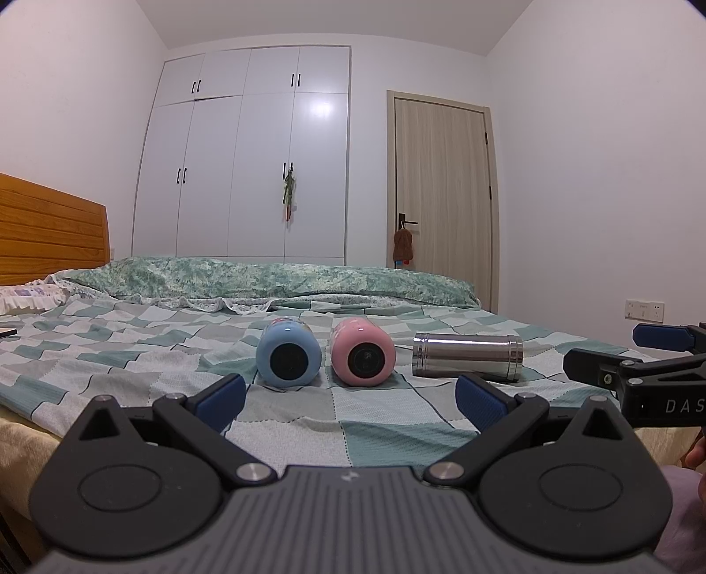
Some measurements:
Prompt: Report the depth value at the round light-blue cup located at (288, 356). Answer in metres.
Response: 0.4

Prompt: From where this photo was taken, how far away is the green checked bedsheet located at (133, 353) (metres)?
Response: 0.4

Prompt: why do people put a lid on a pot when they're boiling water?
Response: a lid keeps the heat in so the water boils faster.

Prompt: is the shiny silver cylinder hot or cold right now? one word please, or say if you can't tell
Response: unknown

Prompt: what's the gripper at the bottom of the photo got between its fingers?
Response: nothing, it's empty

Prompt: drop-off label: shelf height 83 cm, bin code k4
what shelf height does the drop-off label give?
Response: 83 cm

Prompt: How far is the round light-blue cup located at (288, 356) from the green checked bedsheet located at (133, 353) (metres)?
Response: 0.3

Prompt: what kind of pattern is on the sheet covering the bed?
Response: it has a patchwork of checks in green, grey and white.

